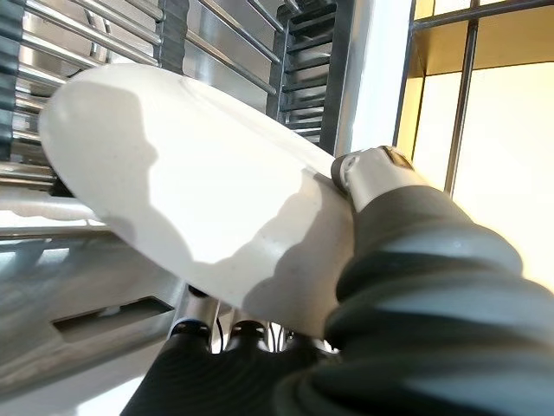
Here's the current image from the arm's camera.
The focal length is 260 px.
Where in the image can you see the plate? (200,199)
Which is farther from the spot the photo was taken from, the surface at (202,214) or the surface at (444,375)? the surface at (202,214)
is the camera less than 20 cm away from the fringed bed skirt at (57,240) This photo doesn't show any fringed bed skirt.
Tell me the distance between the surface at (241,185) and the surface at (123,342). 7.9 cm
